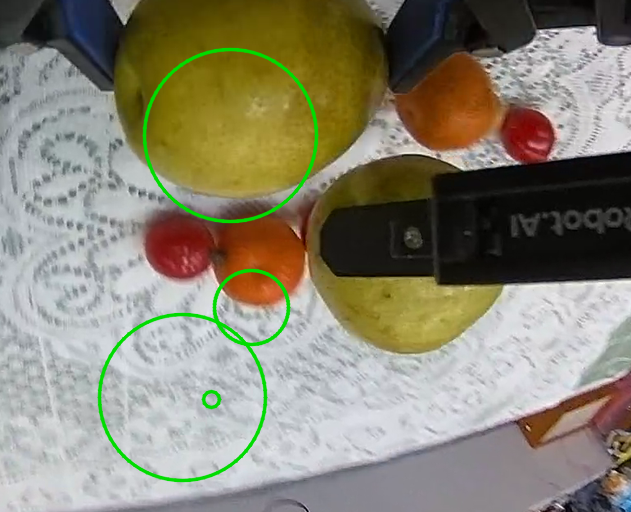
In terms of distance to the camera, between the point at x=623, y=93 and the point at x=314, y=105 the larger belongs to the point at x=623, y=93.
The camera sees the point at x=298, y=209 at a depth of 0.306 meters.
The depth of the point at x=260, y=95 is 0.110 meters.
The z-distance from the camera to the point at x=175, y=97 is 0.110 meters.
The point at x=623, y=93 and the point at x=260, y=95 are 0.319 meters apart.
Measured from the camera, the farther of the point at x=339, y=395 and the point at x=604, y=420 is the point at x=604, y=420.
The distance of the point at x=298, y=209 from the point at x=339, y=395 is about 0.208 meters.
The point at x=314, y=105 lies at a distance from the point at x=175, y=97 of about 0.027 meters.
